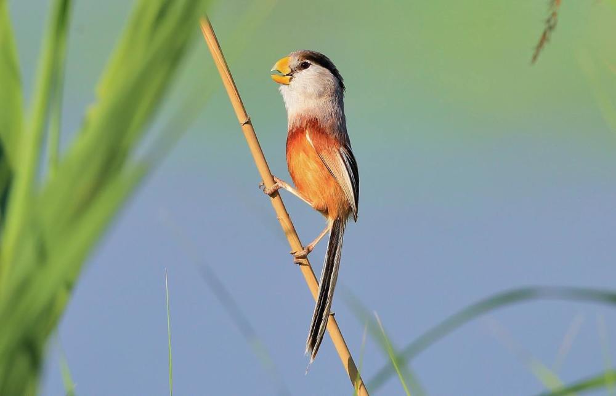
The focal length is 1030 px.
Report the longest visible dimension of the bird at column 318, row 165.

18.0 centimetres.

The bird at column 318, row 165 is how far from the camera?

59.1 centimetres.

